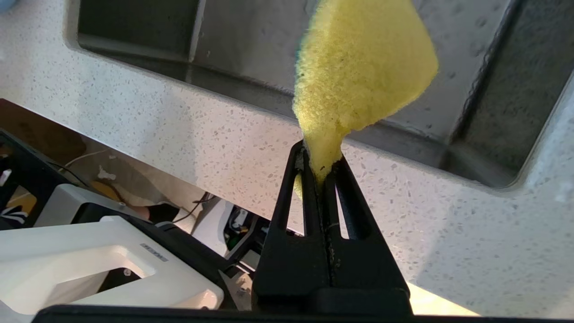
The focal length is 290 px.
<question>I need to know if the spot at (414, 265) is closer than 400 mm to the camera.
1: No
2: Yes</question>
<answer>2: Yes</answer>
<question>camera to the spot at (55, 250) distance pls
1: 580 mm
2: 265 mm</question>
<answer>2: 265 mm</answer>
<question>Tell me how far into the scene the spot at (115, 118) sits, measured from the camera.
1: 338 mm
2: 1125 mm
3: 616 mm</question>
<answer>1: 338 mm</answer>
